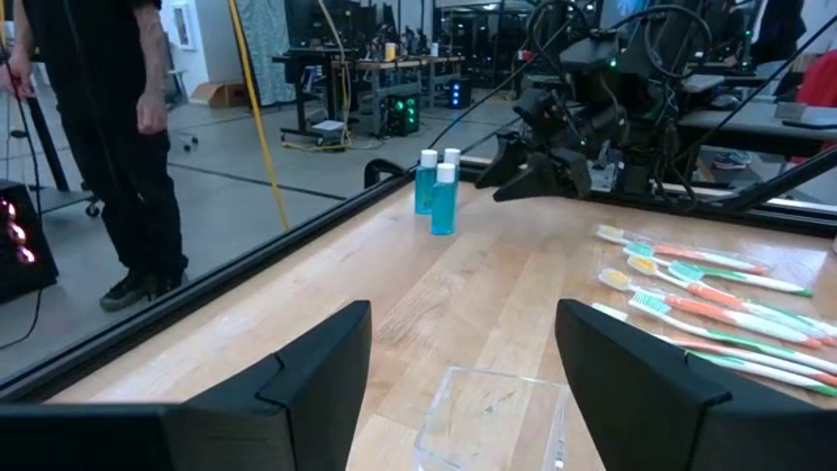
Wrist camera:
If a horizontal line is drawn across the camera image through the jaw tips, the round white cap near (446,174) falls above it.
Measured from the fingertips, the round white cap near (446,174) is 42.7 cm away.
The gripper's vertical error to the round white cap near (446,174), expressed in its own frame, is 4.8 cm down.
